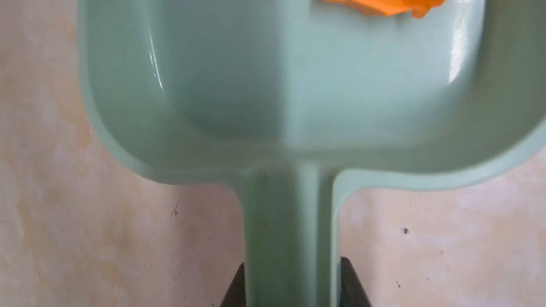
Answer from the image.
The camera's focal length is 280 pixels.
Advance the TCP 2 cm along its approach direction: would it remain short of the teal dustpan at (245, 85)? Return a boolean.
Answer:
true
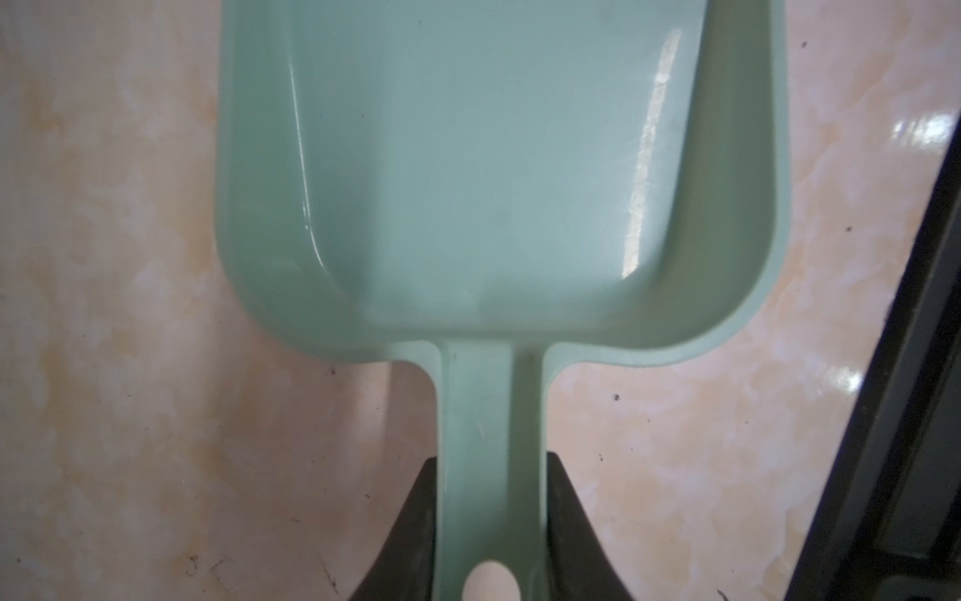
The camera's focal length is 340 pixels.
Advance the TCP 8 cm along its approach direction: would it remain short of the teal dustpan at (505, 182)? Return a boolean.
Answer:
false
